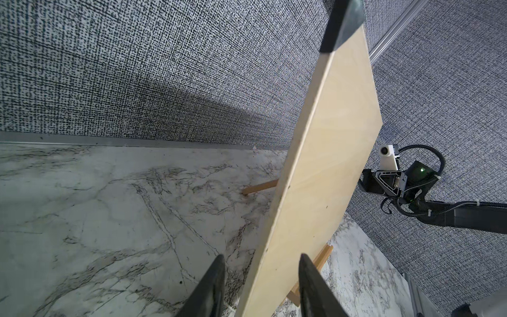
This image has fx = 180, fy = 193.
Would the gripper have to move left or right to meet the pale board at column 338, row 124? Right.
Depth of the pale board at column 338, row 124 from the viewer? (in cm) 15.9 centimeters.
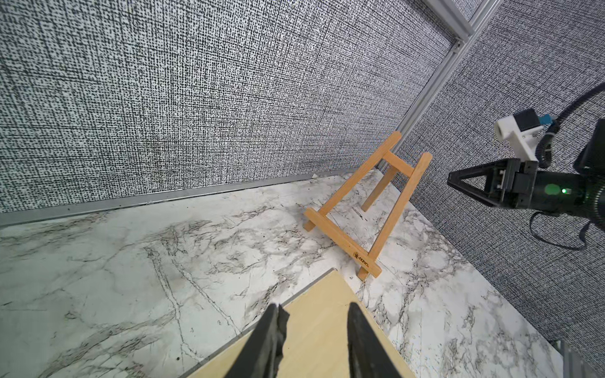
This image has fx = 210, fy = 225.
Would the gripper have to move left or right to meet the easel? Right.
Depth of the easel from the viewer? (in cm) 41.4 centimeters.
